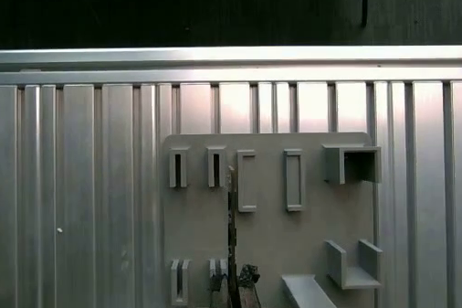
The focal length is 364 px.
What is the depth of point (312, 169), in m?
0.357
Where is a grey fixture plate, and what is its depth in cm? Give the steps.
Position in the image: (268, 234)
Edge pixels: (164, 232), (372, 229)
Apparent size = sqrt((372 - 164)^2 + (232 - 229)^2) = 208 px
Physical size: about 20.6 cm
Distance from the camera = focal length * physical size / apparent size = 364 * 20.6 / 208 = 36.1 cm
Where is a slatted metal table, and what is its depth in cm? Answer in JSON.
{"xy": [82, 189], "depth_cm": 36.3}
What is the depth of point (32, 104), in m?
0.364
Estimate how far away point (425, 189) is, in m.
0.364
